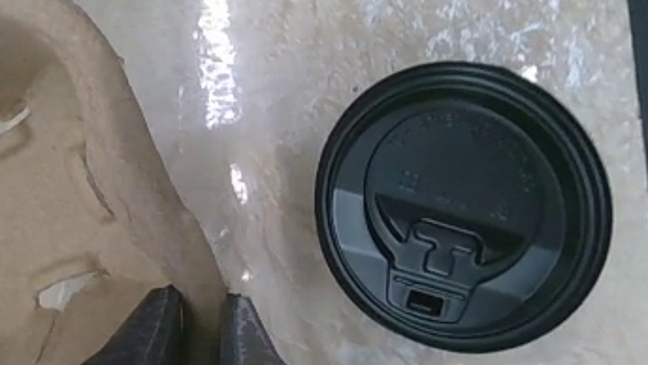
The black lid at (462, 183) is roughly 9 centimeters across.
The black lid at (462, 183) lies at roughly 24 centimeters from the camera.
